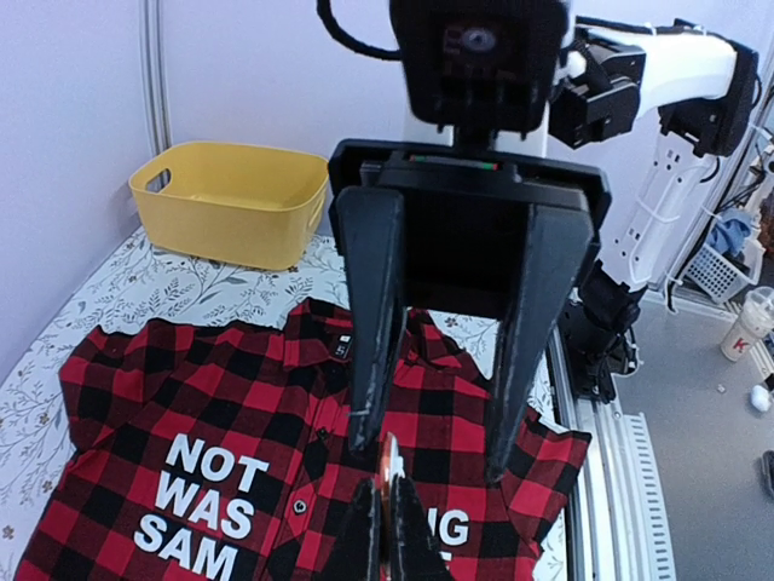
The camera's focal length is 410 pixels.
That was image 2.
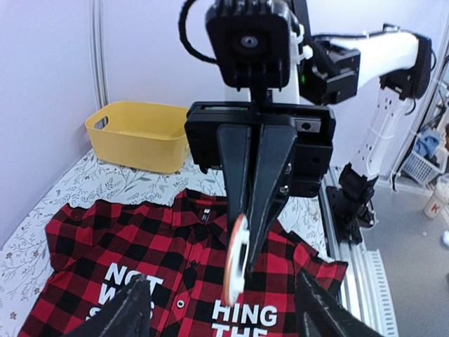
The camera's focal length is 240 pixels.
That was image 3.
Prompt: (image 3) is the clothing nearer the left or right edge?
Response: left

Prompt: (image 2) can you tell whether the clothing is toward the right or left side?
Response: left

